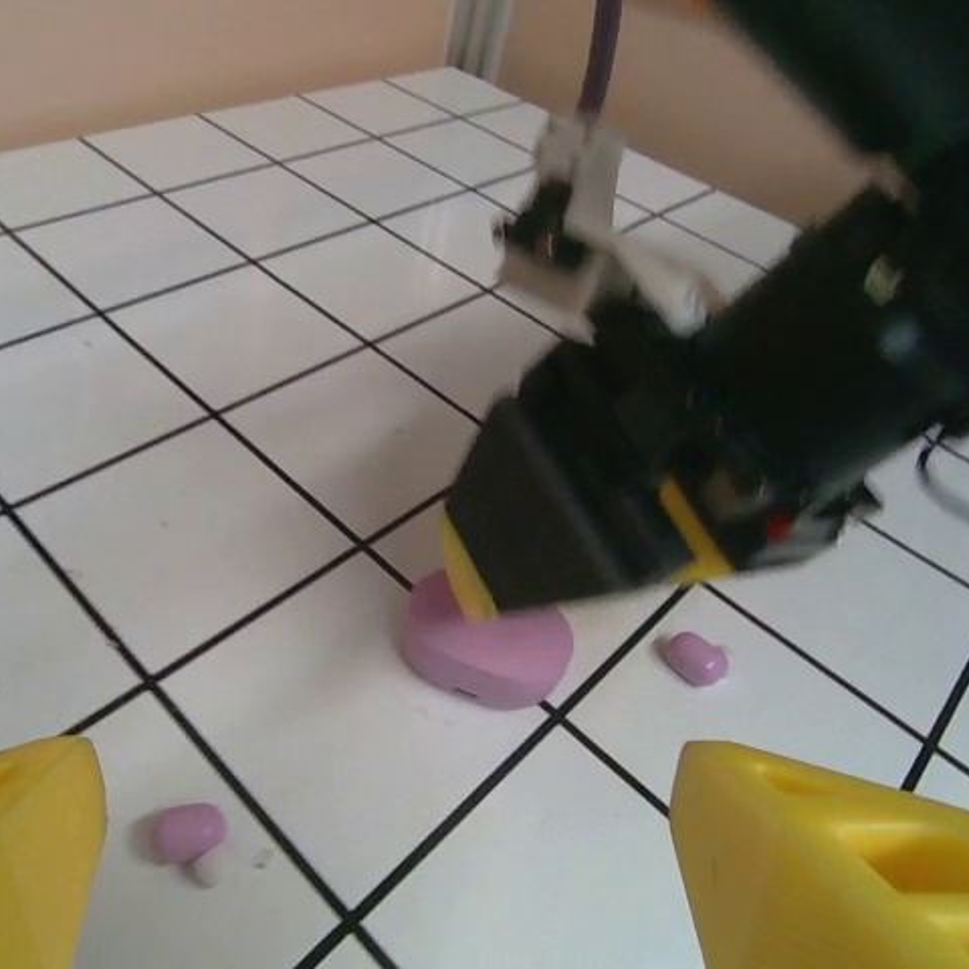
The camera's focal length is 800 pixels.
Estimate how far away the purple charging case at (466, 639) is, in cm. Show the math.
Physical span ≈ 5.5 cm
Edges: (407, 620), (564, 671)
Apparent span = √((564 - 407)² + (671 - 620)²) = 165 px
Depth = focal length · physical span / apparent span = 800 · 5.5 / 165 = 26.7 cm
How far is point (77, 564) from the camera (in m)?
0.299
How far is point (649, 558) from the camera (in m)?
0.184
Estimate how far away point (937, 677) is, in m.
0.313
